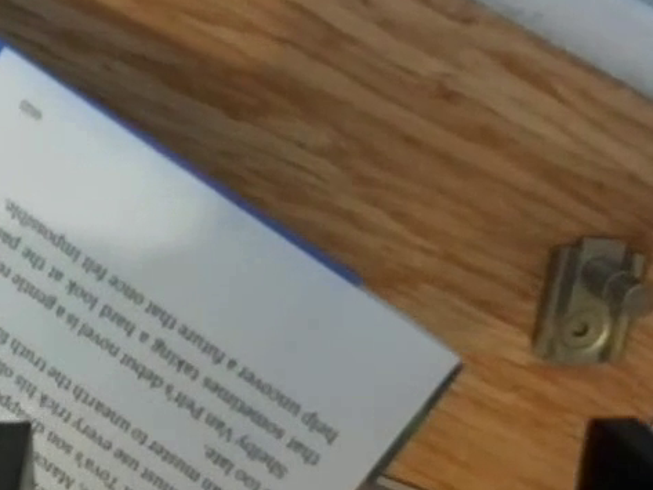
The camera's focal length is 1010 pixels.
<question>Locate a metal latch and estimate the distance from the camera (metres).</question>
<answer>x=587, y=314, 0.288 m</answer>
<question>What distance is the surface at x=323, y=334 from the camera at?</question>
<answer>around 0.172 m</answer>
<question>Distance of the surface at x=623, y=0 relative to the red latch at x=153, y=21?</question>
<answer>I'd need a view that shows the red latch, and this one doesn't.</answer>
<question>What depth does the camera see the surface at x=497, y=405 at?</question>
<answer>around 0.295 m</answer>
